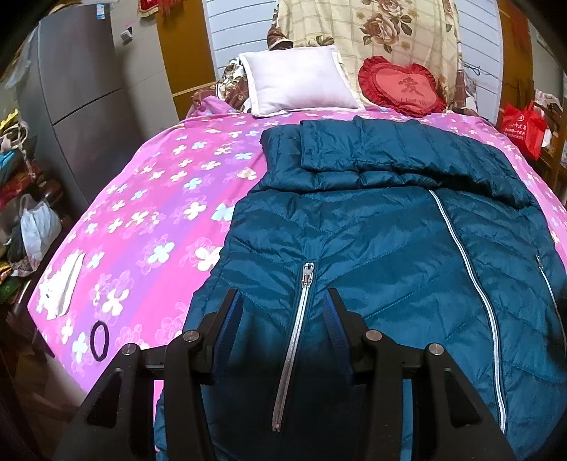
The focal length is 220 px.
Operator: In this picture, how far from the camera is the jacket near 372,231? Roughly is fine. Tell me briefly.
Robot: Relative to the camera, the jacket near 372,231 sits at a depth of 21 centimetres.
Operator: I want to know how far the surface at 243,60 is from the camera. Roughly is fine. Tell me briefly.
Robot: Measured from the camera, the surface at 243,60 is 66 centimetres away.
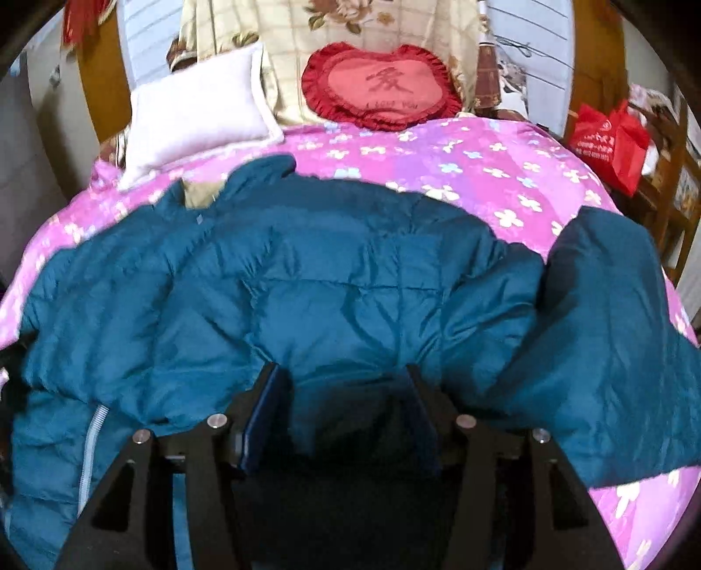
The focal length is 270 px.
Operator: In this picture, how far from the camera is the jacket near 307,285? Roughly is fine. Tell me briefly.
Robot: Relative to the camera, the jacket near 307,285 sits at a depth of 14 centimetres.
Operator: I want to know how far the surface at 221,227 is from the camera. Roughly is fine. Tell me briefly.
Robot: Measured from the camera, the surface at 221,227 is 19 centimetres away.
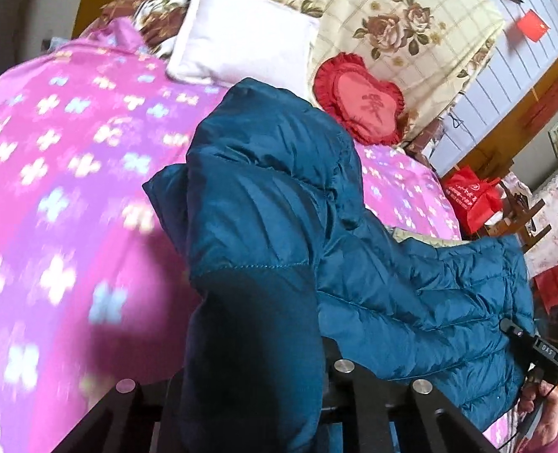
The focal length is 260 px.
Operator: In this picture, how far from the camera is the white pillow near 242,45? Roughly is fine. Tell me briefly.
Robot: Relative to the camera, the white pillow near 242,45 sits at a depth of 52 centimetres.
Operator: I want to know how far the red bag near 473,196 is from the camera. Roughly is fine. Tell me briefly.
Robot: Measured from the camera, the red bag near 473,196 is 109 centimetres away.
